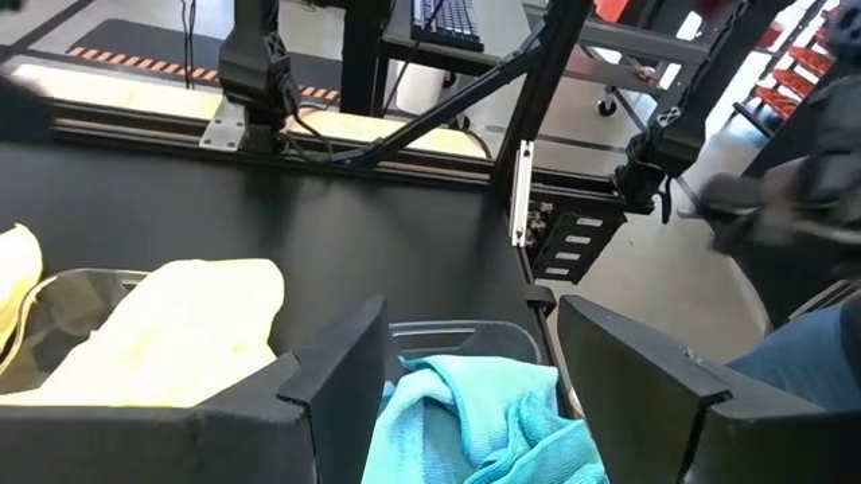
Input: A person stands in front of the camera, facing it. Which of their hands, left or right, is farther from the yellow cloth near (178, 344)?
Output: Left
Input: Between the yellow cloth near (178, 344) and the image centre, which has the smaller pixel x-coordinate, the object or the centre?
Output: The object
